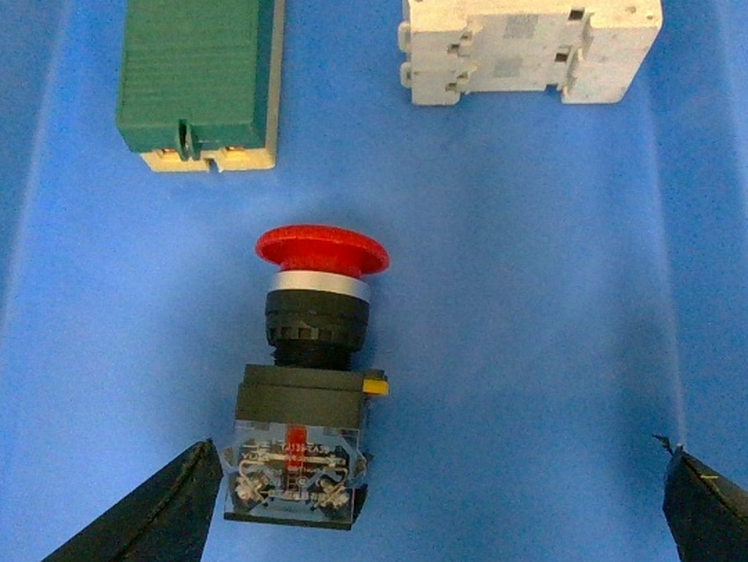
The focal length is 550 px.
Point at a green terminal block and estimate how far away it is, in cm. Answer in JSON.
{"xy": [201, 74], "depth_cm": 16.6}
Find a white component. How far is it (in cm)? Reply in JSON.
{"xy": [530, 47], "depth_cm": 17.1}
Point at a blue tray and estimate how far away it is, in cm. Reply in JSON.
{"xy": [564, 338], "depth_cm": 17.4}
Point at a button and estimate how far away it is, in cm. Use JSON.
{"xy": [304, 385], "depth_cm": 14.1}
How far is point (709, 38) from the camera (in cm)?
16.4
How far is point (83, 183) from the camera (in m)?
0.192
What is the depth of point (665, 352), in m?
0.171
